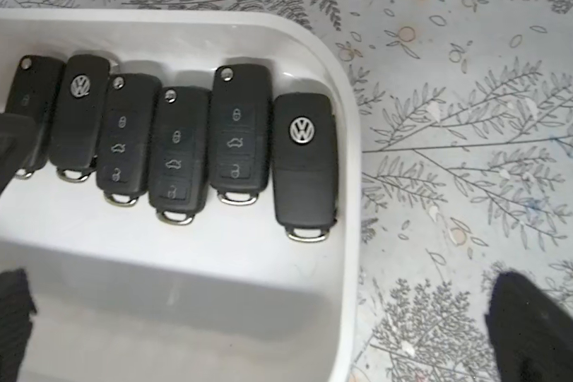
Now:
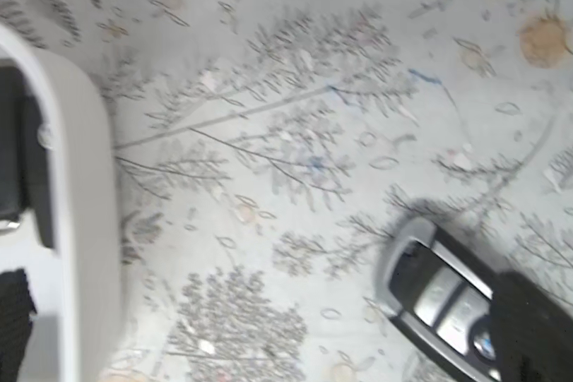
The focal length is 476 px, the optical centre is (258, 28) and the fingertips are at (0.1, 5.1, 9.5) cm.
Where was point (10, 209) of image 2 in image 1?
[254, 185]
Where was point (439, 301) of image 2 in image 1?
out of view
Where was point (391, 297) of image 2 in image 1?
out of view
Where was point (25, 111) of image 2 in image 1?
[276, 106]
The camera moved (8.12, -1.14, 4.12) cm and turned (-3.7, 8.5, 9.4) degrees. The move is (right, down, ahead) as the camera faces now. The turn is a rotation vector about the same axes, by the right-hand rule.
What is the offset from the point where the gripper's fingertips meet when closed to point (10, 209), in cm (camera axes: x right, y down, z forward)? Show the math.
In image 1: (254, 185)
Lens distortion: small
With the camera's turn undone = (254, 185) rotated by (3.7, -8.5, -9.4) degrees = (207, 157)
Parallax in x = 207 − 10 = 197 px
Pixels from centre = 207 − 258 = -51 px
Depth = (focal length × move right − pixels from centre × move ahead) ÷ parallax = (476 × 8.12 − (-51) × 4.12) ÷ 197 = (3865.12 − (-210.12)) ÷ 197 = 4075.24 ÷ 197 = 20.7 cm
Right of the camera ≈ -10.8 cm
Down from the camera ≈ 7.3 cm
Offset = (right, down, depth) − fingertips = (-10.8, 7.3, 20.7) − (0.1, 5.1, 9.5) = (-10.9, 2.2, 11.2) cm
Between the fingers? no
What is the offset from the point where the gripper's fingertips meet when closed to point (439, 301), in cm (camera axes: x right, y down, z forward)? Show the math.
In image 1: out of view, so can't triangulate
Depth by eye ≈ 18.4 cm
Right of the camera ≈ 7.0 cm
Down from the camera ≈ 9.8 cm
Offset = (right, down, depth) − fingertips = (7.0, 9.8, 18.4) − (0.1, 5.1, 9.5) = (6.9, 4.7, 8.9) cm
Between the fingers? no
